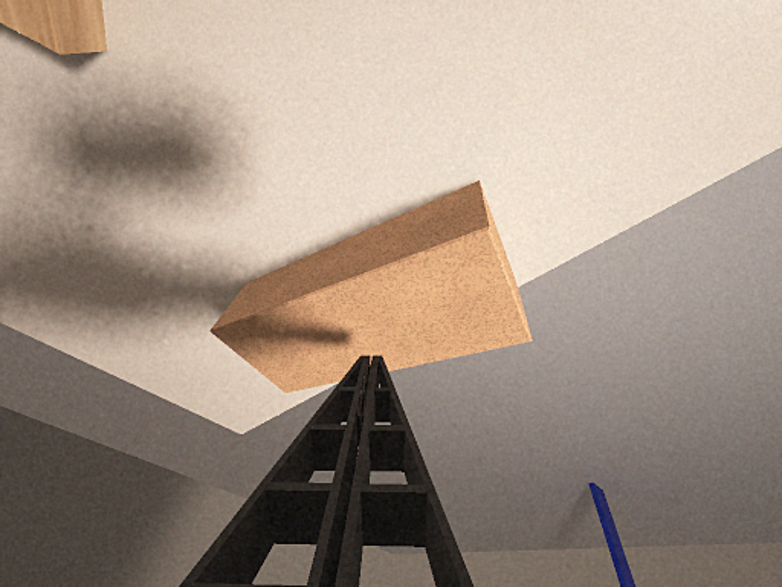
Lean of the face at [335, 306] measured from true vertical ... 90 degrees
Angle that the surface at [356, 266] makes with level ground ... 90 degrees
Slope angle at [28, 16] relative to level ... 0 degrees
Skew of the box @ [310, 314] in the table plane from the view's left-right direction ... 29 degrees
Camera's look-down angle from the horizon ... 48 degrees
